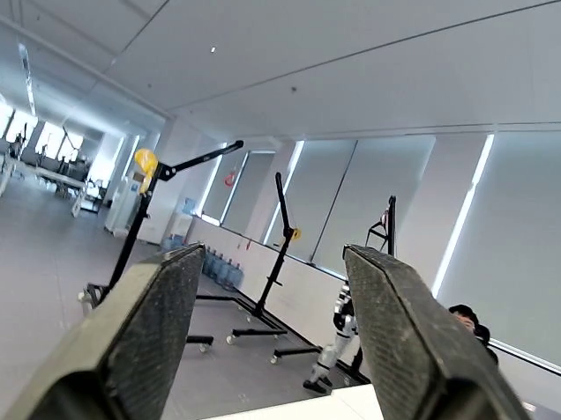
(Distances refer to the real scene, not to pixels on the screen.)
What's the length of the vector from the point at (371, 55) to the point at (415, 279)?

~2.36 m

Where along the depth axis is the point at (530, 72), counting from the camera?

1.65 m from the camera.

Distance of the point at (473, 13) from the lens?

Maybe 1.50 m.

